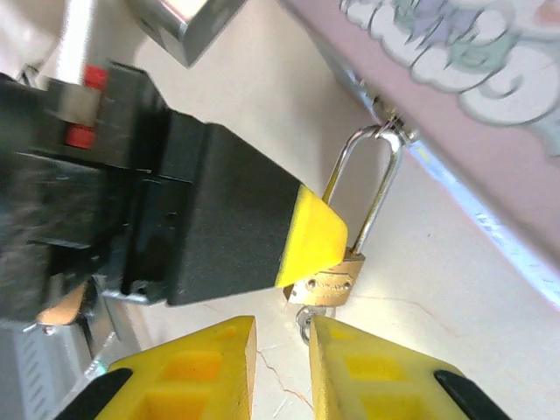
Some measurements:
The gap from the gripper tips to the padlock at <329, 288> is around 5.7 cm.
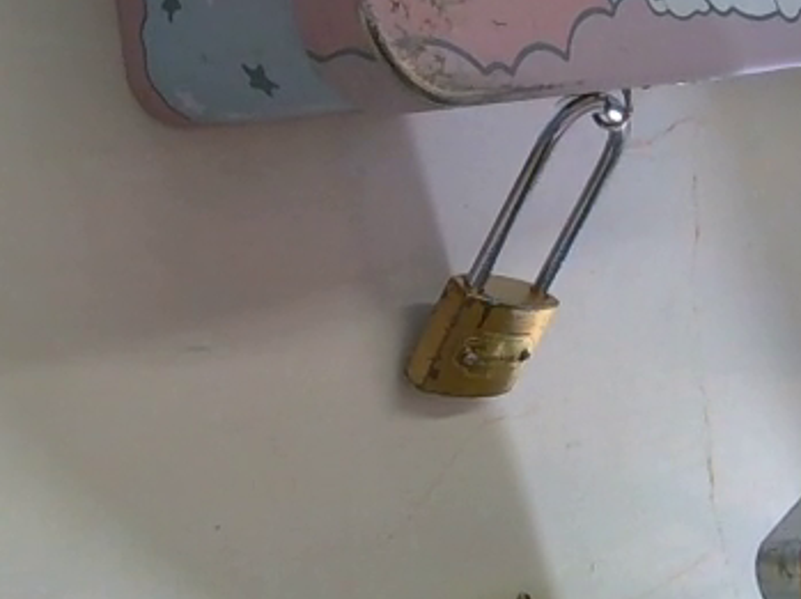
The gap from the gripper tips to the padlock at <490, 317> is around 10.5 cm.
